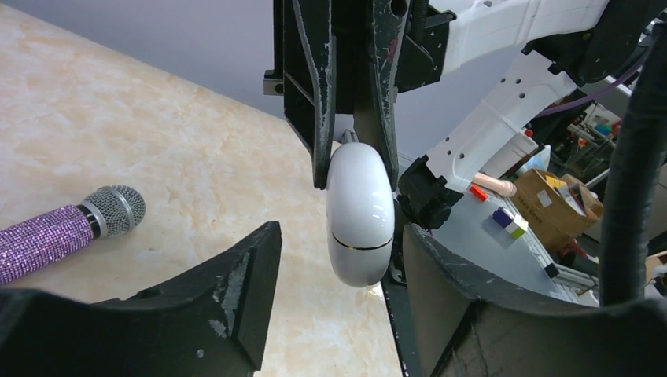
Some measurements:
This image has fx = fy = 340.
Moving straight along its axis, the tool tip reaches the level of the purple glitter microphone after 6.4 cm.
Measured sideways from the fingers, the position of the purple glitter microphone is 23.7 cm to the left.
